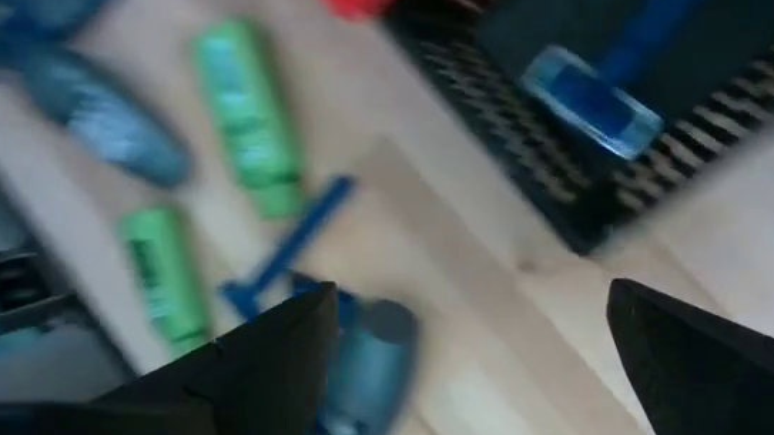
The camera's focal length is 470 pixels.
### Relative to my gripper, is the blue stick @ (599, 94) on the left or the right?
Right

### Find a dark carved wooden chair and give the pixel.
Can't see any dark carved wooden chair

